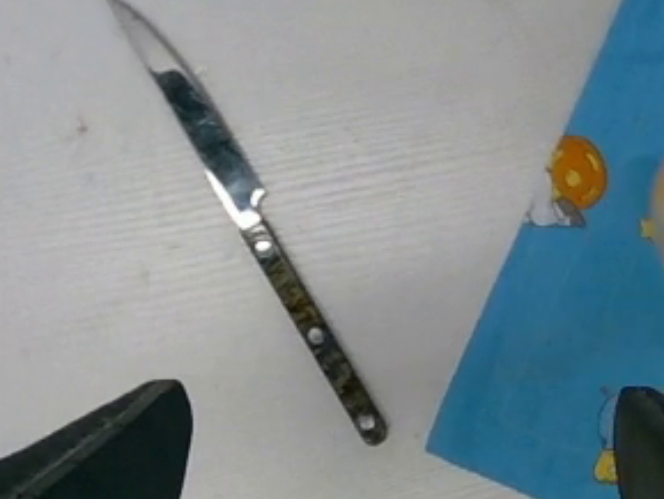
the surface at [417, 263] distance to camera: 41 centimeters
the surface at [451, 497] z distance from camera: 41 centimeters
estimated 3D distance, the surface at [382, 369] to the surface at [228, 210]: 10 centimeters
the surface at [417, 263] distance from the surface at [451, 497]: 11 centimeters
